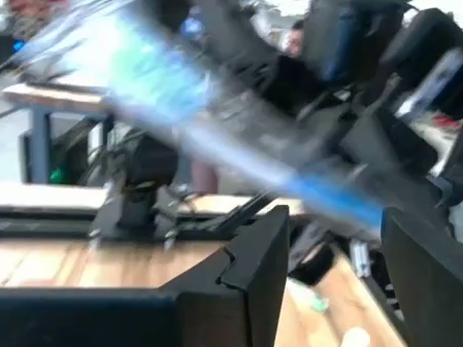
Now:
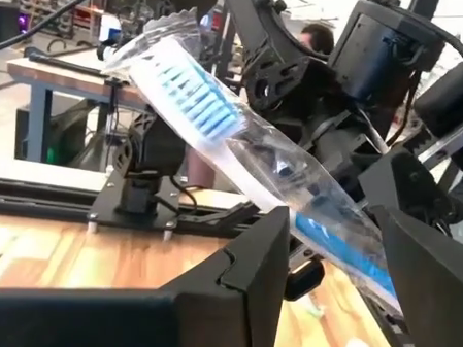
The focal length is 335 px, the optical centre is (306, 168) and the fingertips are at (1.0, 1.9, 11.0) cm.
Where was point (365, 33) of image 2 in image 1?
[325, 15]
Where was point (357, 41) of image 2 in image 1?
[318, 25]
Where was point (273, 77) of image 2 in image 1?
[248, 80]
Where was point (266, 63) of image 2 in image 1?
[240, 70]
